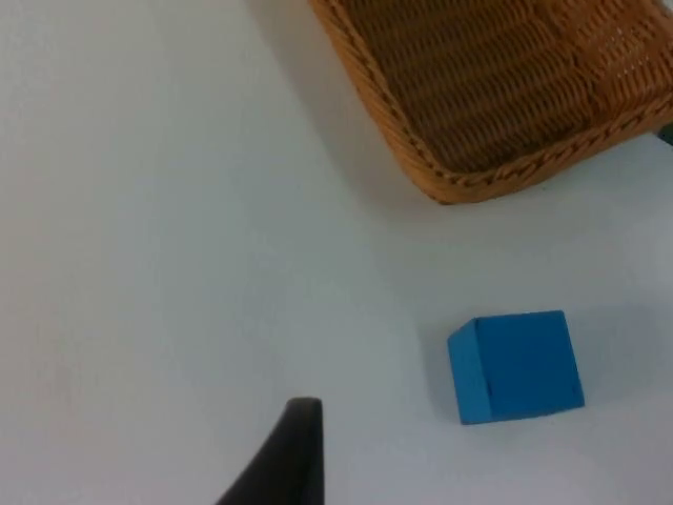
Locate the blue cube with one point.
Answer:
(515,364)

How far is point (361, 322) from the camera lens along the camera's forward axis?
36.8cm

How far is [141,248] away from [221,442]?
0.386 ft

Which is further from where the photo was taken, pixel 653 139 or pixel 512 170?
pixel 653 139

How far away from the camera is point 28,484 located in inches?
12.59

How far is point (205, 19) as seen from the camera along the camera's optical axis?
427mm

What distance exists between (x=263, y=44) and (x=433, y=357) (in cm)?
23.0

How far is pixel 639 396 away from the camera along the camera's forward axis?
1.222 ft

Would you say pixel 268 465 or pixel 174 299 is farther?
pixel 174 299

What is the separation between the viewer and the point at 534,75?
0.428m

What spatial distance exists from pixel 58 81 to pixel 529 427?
346mm

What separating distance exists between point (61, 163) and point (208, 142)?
0.085m

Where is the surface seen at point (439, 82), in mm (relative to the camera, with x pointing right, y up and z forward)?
(63, 117, 417)

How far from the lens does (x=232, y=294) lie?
365mm

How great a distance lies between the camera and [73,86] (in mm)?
399

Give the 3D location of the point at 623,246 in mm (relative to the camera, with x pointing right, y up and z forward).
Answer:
(176, 11, 405)

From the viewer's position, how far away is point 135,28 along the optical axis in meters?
0.419

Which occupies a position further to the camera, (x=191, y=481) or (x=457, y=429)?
(x=457, y=429)
